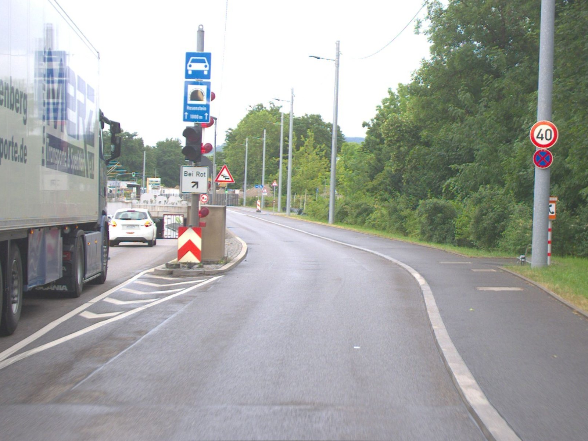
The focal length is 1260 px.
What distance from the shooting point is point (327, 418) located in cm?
888

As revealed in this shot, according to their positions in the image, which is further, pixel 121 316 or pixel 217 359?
pixel 121 316

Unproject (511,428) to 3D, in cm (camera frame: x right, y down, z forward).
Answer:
(145, 138, 843)

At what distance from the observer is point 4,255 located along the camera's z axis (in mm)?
12416

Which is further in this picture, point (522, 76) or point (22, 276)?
point (522, 76)

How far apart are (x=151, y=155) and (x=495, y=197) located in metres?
24.1

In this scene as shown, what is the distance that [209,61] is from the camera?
2705cm

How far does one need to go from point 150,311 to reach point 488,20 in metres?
40.3

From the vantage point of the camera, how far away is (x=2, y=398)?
973cm

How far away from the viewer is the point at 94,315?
54.2 feet

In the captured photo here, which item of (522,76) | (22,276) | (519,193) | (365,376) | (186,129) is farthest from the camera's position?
(522,76)

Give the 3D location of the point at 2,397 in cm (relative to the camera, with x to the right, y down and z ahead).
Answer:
(-226, 136, 974)

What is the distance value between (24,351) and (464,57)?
1794 inches

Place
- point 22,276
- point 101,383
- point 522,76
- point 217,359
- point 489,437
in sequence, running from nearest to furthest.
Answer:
point 489,437 → point 101,383 → point 217,359 → point 22,276 → point 522,76

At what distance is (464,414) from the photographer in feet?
30.2

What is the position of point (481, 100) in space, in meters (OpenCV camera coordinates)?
(7.24, -4.58, 48.66)

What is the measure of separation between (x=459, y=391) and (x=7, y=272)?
4.81m

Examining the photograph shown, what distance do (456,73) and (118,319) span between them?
141 ft

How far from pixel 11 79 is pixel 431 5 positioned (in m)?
45.7

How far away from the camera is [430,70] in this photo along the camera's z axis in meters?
59.5

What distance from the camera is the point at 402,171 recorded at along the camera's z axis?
79.6m

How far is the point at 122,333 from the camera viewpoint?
14367 millimetres

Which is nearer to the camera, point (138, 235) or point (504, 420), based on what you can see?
point (504, 420)
